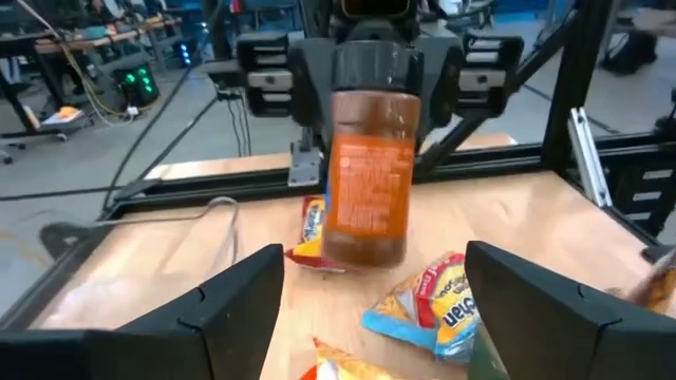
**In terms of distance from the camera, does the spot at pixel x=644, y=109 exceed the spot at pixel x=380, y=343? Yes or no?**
Yes.

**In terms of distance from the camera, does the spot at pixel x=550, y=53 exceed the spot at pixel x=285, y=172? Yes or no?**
No.

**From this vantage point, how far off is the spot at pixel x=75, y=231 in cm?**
47.9

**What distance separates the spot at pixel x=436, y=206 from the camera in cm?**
50.6

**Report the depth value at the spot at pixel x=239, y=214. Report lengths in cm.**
53.3

